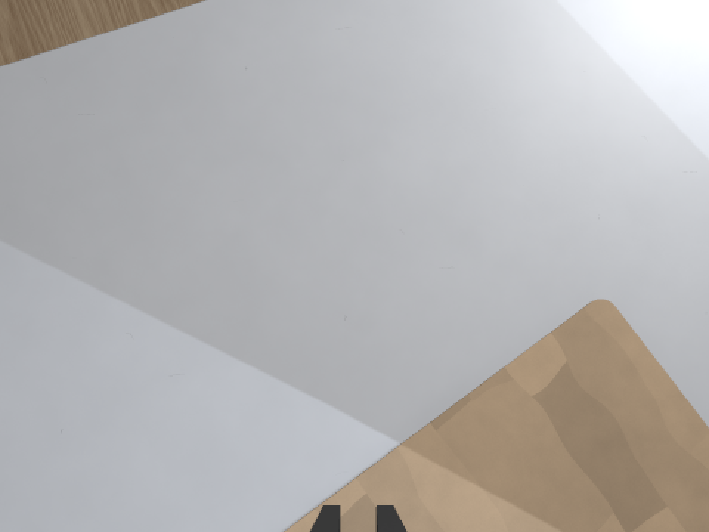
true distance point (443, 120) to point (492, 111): 3.8 cm.
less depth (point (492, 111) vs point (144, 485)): Point (144, 485).
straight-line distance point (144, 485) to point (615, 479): 31.4 cm.
